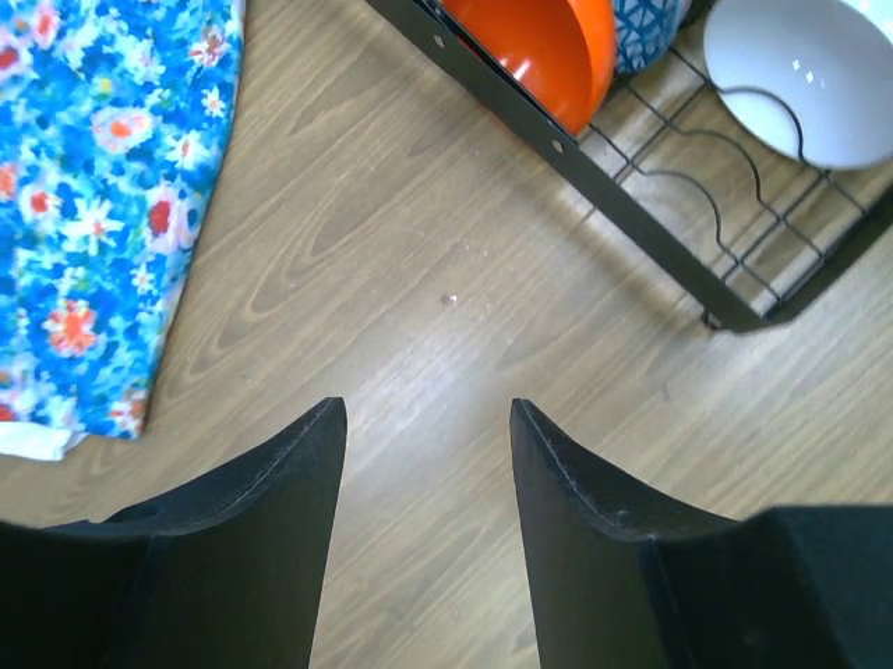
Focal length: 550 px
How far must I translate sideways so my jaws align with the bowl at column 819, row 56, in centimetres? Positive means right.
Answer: +19.7
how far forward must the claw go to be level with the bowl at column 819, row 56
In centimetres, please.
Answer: 20.9
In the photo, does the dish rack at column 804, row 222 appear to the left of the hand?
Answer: No.
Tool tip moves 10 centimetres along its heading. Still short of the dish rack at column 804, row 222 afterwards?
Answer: Yes.
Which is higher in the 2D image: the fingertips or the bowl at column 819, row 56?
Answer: The bowl at column 819, row 56.
